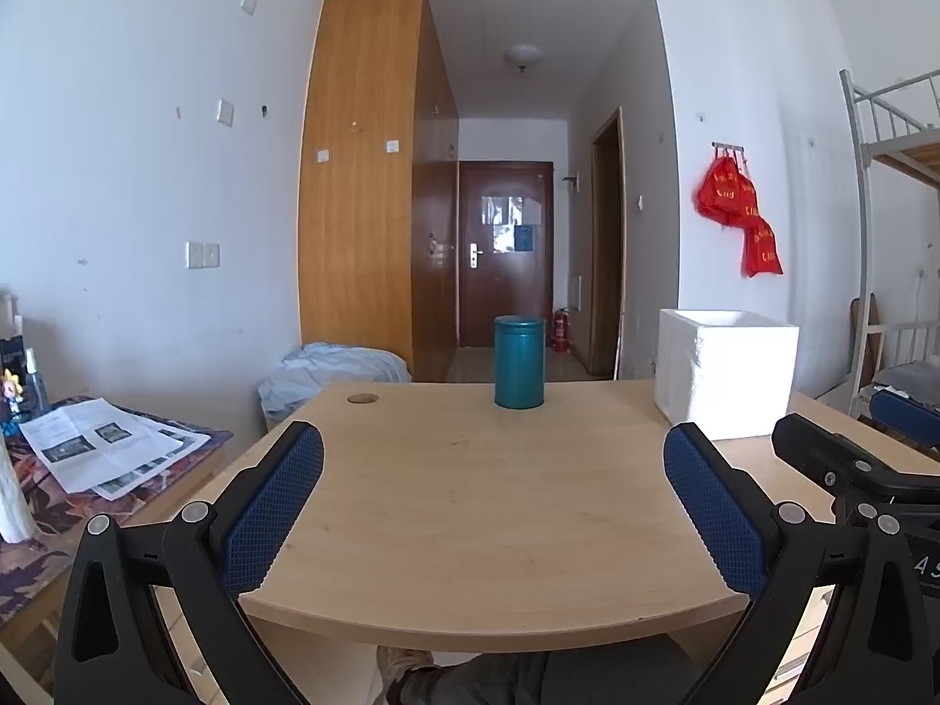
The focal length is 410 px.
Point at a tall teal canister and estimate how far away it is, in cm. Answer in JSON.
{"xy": [517, 336], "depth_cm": 63.2}
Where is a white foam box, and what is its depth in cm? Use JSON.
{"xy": [726, 366], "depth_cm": 45.9}
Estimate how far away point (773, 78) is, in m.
1.61
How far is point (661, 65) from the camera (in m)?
1.70
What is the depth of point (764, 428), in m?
0.46
